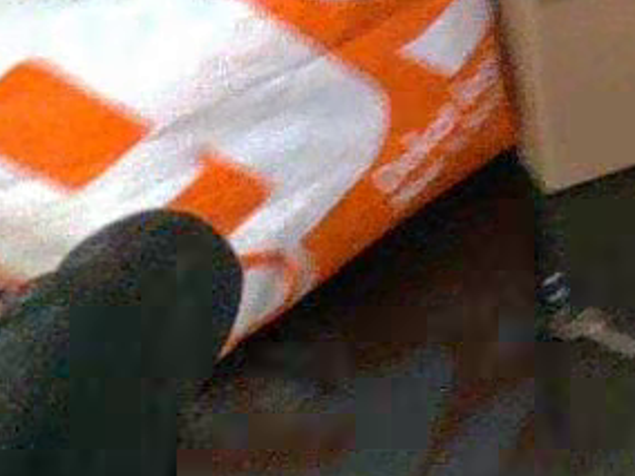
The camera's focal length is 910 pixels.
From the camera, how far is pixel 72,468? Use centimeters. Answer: It's about 7.1cm away.
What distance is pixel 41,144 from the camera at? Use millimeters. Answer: The camera is 407mm from pixel 41,144.
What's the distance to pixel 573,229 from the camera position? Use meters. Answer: It's about 0.493m away.
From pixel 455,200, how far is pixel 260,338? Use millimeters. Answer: Around 141mm.
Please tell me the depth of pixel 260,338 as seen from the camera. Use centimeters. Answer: It's 50.3cm away.
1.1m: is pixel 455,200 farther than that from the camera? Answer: no
